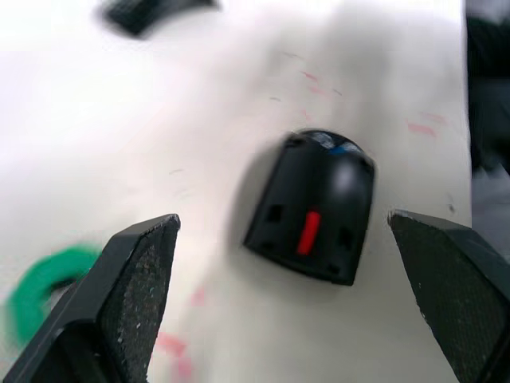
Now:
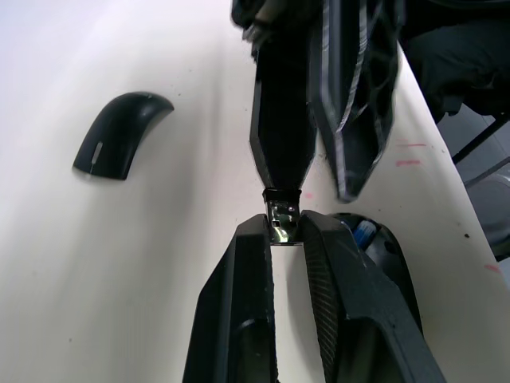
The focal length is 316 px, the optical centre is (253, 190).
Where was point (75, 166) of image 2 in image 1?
[103, 11]
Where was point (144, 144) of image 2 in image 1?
[176, 22]
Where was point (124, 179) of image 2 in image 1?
[142, 38]
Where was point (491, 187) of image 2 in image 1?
[498, 219]
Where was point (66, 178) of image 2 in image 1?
[91, 19]
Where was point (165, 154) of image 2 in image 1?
[190, 35]
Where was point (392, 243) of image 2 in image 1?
[370, 170]
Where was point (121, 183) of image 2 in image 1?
[138, 41]
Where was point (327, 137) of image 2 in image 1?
on the gripper
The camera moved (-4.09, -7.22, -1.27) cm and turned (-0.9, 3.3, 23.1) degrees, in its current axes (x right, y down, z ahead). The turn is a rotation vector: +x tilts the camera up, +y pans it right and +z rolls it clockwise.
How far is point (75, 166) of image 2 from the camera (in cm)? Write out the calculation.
In image 1: (103, 11)
Lens distortion: small
Corrected for the turn = (103, 11) rotated by (0.9, -3.3, -23.1) degrees = (17, 78)
Shift in y = 78 - 166 = -88 px
Pixels from centre = 78 - 190 = -112 px
Depth = (focal length * move down - pixels from centre * move ahead) / shift = (316 * (-7.22) - (-112) * (-1.27)) / (-88) = (-2281.52 - 142.24) / (-88) = -2423.76 / (-88) = 27.5 cm
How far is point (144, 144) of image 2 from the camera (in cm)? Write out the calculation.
In image 1: (176, 22)
Lens distortion: small
Corrected for the turn = (176, 22) rotated by (0.9, -3.3, -23.1) degrees = (93, 61)
Shift in y = 61 - 144 = -83 px
Pixels from centre = 61 - 190 = -129 px
Depth = (focal length * move down - pixels from centre * move ahead) / shift = (316 * (-7.22) - (-129) * (-1.27)) / (-83) = (-2281.52 - 163.83) / (-83) = -2445.35 / (-83) = 29.5 cm
